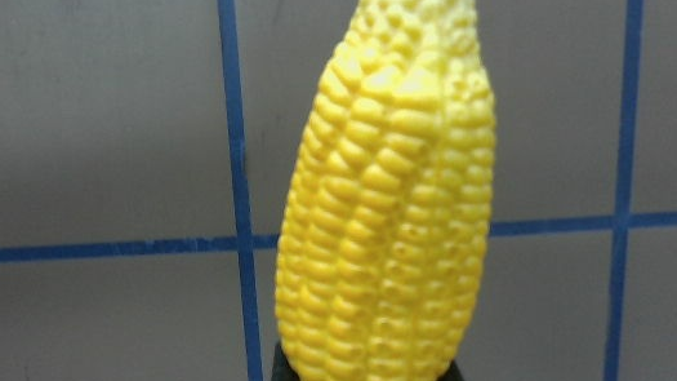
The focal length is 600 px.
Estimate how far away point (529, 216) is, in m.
0.37
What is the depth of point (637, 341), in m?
0.39
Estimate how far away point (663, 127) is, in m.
0.36
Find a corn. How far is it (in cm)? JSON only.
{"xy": [382, 244], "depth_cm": 11.5}
